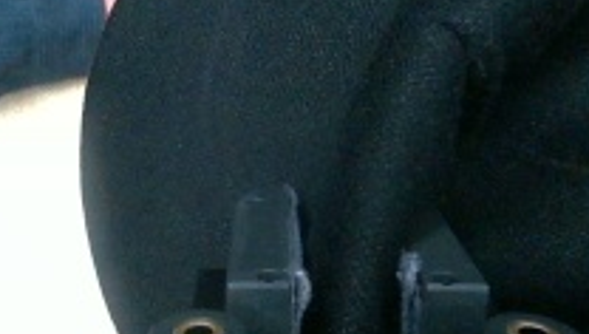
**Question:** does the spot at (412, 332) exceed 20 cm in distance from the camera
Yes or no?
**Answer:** No

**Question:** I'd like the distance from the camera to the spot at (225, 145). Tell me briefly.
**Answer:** Roughly 15.5 cm from the viewpoint.

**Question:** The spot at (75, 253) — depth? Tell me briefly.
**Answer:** It's about 39.0 cm away.

